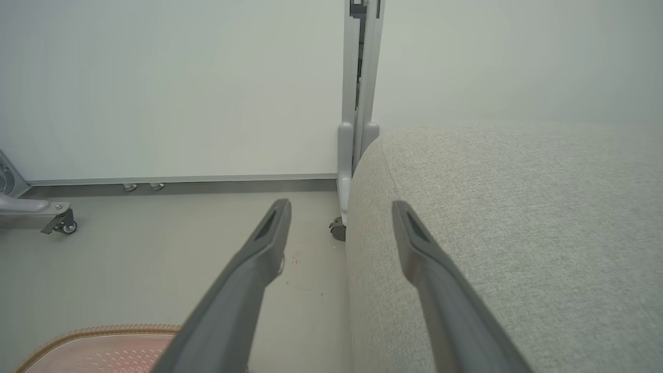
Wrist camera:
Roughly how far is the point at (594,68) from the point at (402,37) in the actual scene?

51.6 cm

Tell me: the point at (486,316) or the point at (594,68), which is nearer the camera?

the point at (486,316)

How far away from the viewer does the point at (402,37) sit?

55.1 cm

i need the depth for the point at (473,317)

5.9 cm

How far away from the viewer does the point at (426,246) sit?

8.1 cm

